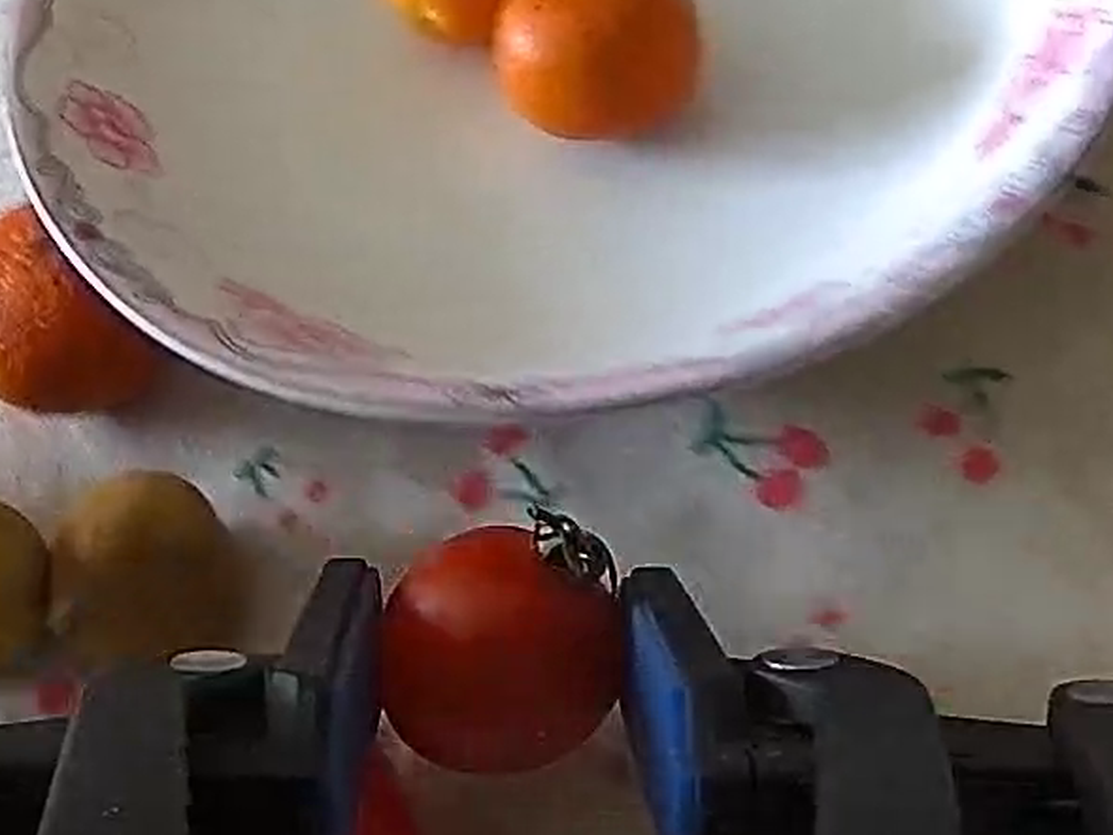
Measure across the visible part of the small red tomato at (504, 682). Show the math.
True span ≈ 2.4 cm
Edges: (486, 526), (515, 773)
Span in pixels = √((515 - 486)² + (773 - 526)²) = 249 px
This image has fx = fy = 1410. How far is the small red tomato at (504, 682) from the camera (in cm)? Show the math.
Depth = focal length × true span / span in pixels = 1410 × 2.4 / 249 = 13.6 cm
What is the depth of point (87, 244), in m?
0.187
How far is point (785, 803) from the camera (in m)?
0.092
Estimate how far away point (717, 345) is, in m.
0.166
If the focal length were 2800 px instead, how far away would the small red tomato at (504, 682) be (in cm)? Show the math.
Depth = focal length × true span / span in pixels = 2800 × 2.4 / 249 = 27.0 cm
